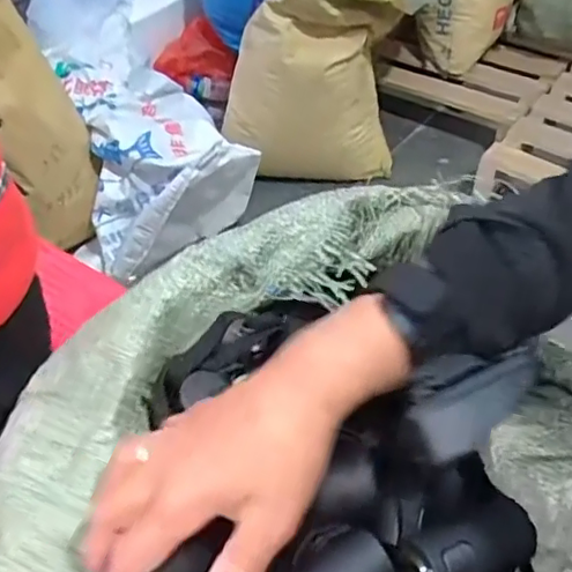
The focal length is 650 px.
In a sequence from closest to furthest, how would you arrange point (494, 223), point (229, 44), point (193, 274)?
point (494, 223)
point (193, 274)
point (229, 44)

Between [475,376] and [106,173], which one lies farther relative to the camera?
[106,173]

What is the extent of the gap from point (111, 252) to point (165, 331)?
3.603 feet

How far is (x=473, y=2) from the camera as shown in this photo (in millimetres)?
1593

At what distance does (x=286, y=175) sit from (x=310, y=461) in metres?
1.384

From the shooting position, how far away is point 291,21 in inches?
55.45

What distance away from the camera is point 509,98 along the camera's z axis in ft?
5.375

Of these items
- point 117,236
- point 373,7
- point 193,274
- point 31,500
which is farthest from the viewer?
point 117,236

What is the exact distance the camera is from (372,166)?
5.400ft

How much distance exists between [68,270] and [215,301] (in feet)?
1.409

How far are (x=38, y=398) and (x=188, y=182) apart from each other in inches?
36.36

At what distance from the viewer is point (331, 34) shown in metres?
1.419

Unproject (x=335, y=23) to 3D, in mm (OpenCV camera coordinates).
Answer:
(107, -566, 1383)

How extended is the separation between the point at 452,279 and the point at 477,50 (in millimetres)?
1604

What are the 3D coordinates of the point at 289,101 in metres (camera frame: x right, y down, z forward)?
(0.008, -0.414, 1.446)

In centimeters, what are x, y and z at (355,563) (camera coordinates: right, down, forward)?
(3.0, 11.9, 28.5)

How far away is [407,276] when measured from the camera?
303 millimetres

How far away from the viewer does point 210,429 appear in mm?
291

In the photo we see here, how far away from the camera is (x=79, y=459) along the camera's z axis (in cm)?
36.0

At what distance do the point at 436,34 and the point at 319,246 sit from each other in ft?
4.898

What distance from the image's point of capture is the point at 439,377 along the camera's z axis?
0.305 m

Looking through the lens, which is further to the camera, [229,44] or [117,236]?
[229,44]

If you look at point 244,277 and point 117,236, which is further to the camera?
point 117,236
